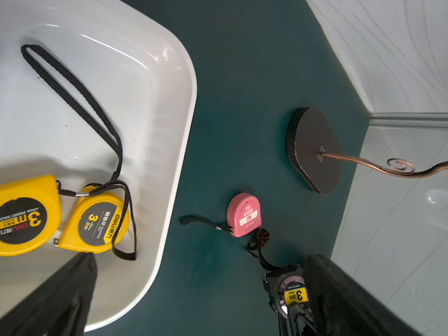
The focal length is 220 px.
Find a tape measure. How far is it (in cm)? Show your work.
Position in the image: (13, 212)
Endpoints: (8, 183), (24, 252)
Size in the image = √((24 − 8)² + (252 − 183)²) = 71 px
Actual size ≈ 5.4 cm
Depth = focal length × actual size / size in the image = 220 × 5.4 / 71 = 16.7 cm
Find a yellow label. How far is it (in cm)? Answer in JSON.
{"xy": [295, 295], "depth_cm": 31.2}
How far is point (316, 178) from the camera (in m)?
0.45
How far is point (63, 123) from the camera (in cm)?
20.6
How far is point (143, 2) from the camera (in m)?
0.24
